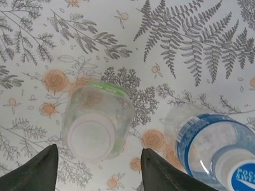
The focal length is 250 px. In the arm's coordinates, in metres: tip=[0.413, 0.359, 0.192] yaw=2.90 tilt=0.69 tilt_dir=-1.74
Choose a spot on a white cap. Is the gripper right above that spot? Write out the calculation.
White cap: pixel (88, 138)
Going straight down, the gripper lands at: (102, 139)
Offset right in the image ≈ -0.011 m
Offset up in the image ≈ 0.001 m
Image right, in the arm's axes = (cos(yaw), sin(yaw)) = (cos(2.90), sin(2.90)) = (-0.971, 0.239)
Image up, in the arm's axes = (-sin(yaw), cos(yaw)) = (-0.239, -0.971)
Move = offset right · image right + offset up · image up = -0.011 · (-0.971, 0.239) + 0.001 · (-0.239, -0.971) = (0.010, -0.004) m
Target = tip + move = (0.413, 0.359) + (0.010, -0.004) = (0.423, 0.355) m
Length of the move = √(0.010² + (-0.004)²) = 0.011 m
Lined up (within 0.02 m)? 0.011 < 0.02, so yes
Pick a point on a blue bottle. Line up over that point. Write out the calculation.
Blue bottle: pixel (221, 152)
Going straight down, the gripper lands at: (102, 139)
Offset right in the image ≈ 0.090 m
Offset up in the image ≈ -0.013 m
Image right, in the arm's axes = (cos(yaw), sin(yaw)) = (cos(2.90), sin(2.90)) = (-0.971, 0.239)
Image up, in the arm's axes = (-sin(yaw), cos(yaw)) = (-0.239, -0.971)
Move = offset right · image right + offset up · image up = 0.090 · (-0.971, 0.239) + (-0.013) · (-0.239, -0.971) = (-0.084, 0.034) m
Target = tip + move = (0.413, 0.359) + (-0.084, 0.034) = (0.329, 0.393) m
Length of the move = √((-0.084)² + 0.034²) = 0.091 m
Lined up before moving (within 0.02 m)? 0.091 ≥ 0.02, so no
